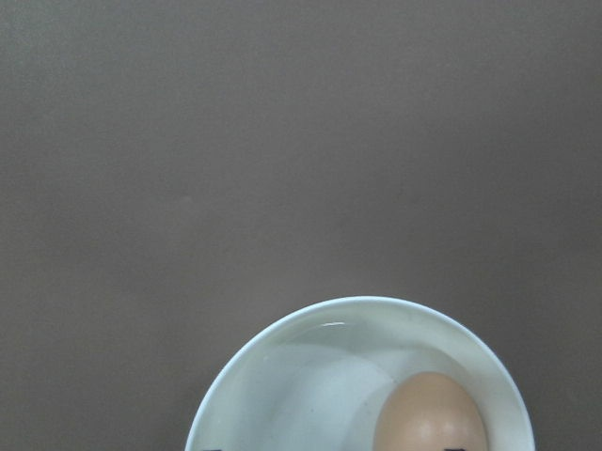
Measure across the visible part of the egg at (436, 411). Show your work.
Physical size ≈ 3.6 cm
Opposite edges: (381, 411), (479, 411)
Size in pixels = 479 - 381 = 98 px
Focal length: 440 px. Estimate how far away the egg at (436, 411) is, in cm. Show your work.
Depth = focal length * physical size / size in pixels = 440 * 3.6 / 98 = 16.2 cm
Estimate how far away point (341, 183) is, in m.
0.19
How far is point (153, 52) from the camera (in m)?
0.19
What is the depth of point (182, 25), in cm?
18.8
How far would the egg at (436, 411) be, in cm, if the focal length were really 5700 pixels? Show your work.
Depth = focal length * physical size / size in pixels = 5700 * 3.6 / 98 = 209.4 cm
